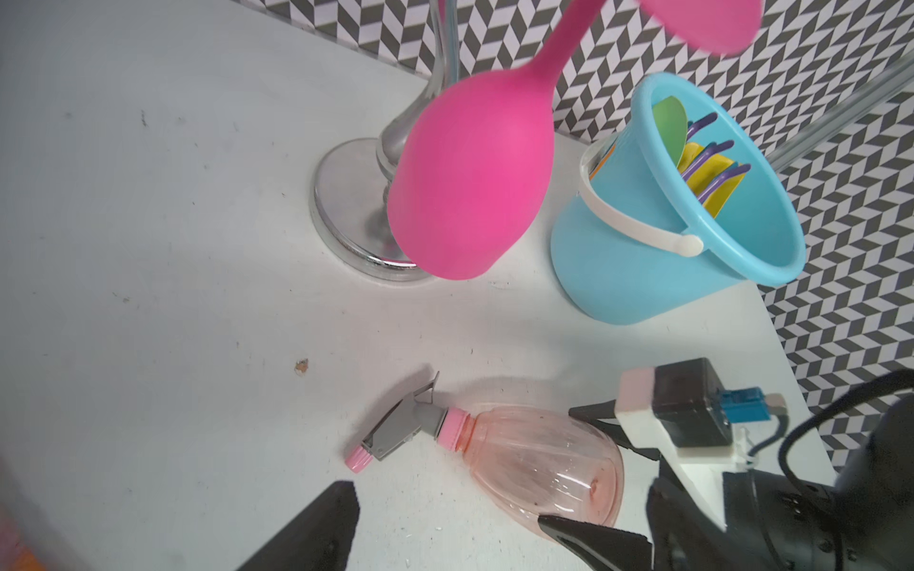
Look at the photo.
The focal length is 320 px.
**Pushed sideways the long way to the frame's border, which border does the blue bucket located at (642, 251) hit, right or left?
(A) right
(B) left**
B

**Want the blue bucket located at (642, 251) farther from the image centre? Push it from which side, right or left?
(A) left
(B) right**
A

